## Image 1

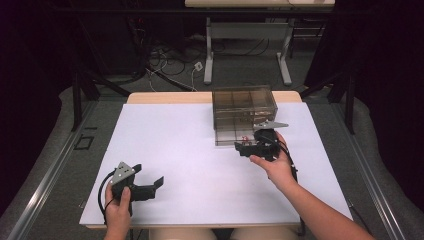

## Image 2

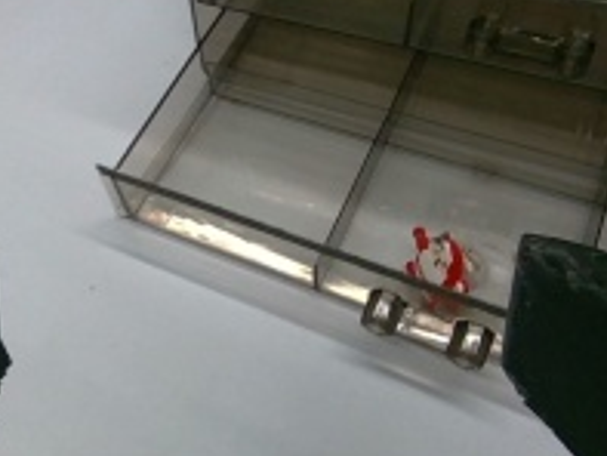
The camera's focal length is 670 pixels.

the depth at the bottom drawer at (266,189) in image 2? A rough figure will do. 0.24 metres
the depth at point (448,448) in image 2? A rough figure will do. 0.19 metres
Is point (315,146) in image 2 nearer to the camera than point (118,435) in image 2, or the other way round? Point (118,435) in image 2
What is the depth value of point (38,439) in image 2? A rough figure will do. 0.19 metres
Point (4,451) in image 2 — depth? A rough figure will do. 0.19 metres
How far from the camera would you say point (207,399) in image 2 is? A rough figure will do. 0.20 metres
